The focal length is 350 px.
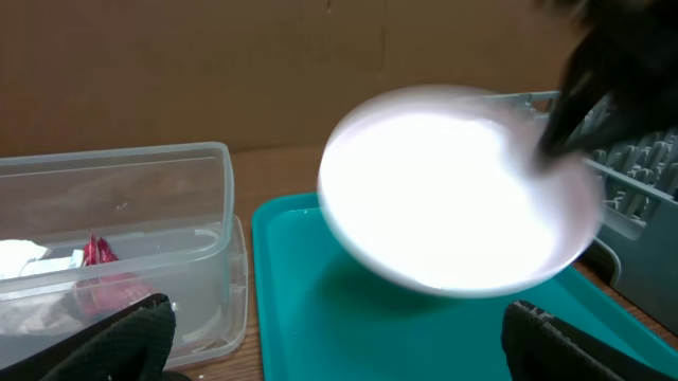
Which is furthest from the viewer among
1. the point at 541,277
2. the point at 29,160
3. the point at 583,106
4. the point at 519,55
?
the point at 519,55

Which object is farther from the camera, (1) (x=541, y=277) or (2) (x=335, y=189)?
(2) (x=335, y=189)

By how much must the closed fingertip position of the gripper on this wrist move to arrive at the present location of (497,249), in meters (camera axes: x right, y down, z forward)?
(0.100, 0.003, 0.121)

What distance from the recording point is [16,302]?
194mm

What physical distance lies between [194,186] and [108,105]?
0.866 feet

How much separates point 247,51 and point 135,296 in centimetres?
42.5

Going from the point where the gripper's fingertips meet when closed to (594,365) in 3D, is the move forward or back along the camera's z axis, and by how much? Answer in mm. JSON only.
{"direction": "back", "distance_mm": 33}

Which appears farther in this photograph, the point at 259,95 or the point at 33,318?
the point at 259,95

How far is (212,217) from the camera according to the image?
0.399 m

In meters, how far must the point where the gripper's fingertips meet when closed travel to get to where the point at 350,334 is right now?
0.208

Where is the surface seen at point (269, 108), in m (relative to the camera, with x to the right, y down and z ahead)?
(-0.121, -0.142, 0.587)

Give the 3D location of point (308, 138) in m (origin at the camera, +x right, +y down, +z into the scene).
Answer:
(-0.058, -0.099, 0.636)

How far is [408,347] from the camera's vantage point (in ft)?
0.905

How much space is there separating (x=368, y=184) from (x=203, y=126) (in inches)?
16.24

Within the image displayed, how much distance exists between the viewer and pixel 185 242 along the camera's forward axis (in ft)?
1.240

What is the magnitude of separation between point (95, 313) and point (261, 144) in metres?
0.431

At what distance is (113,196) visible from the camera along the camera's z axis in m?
0.362

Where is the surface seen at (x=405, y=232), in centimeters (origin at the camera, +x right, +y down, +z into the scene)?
(4.3, 2.7, 22.8)

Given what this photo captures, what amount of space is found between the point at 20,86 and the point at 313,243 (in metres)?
0.464

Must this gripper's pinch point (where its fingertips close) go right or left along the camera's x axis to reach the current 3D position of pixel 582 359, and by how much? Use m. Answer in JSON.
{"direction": "right", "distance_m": 0.048}

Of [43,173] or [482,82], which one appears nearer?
[43,173]

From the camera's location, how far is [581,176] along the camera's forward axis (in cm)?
24.1

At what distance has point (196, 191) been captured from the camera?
379mm

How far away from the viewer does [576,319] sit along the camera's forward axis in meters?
0.304

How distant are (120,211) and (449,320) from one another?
0.356 meters

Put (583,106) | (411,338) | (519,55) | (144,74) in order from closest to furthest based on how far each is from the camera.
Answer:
(583,106) < (411,338) < (144,74) < (519,55)

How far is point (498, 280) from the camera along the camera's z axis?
0.649 ft
